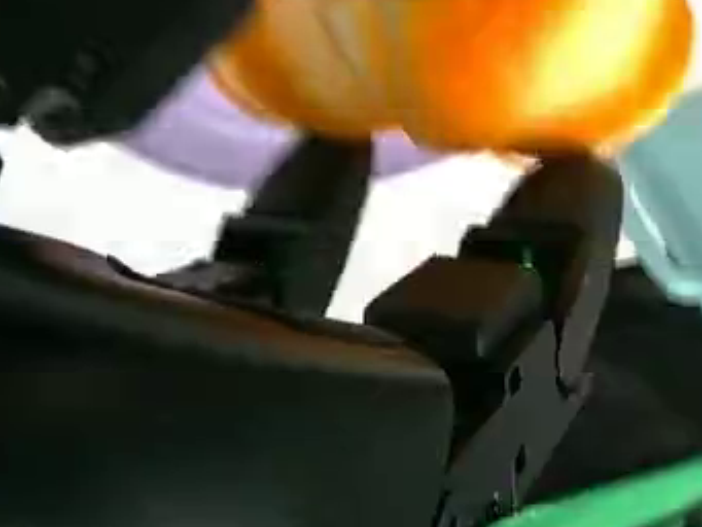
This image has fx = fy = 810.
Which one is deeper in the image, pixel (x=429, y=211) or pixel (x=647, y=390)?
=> pixel (x=647, y=390)
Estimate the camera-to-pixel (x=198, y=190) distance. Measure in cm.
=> 32.3
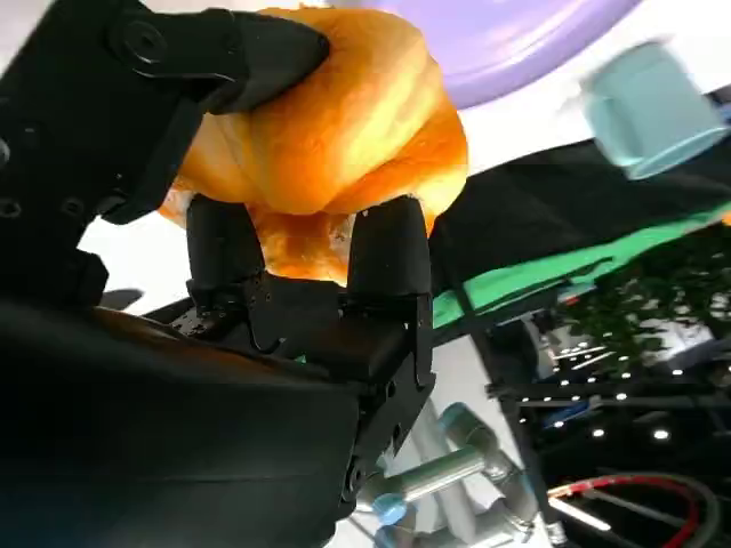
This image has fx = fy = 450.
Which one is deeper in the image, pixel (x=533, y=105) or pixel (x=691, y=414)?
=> pixel (x=691, y=414)
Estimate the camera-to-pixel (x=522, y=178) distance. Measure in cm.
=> 73.4
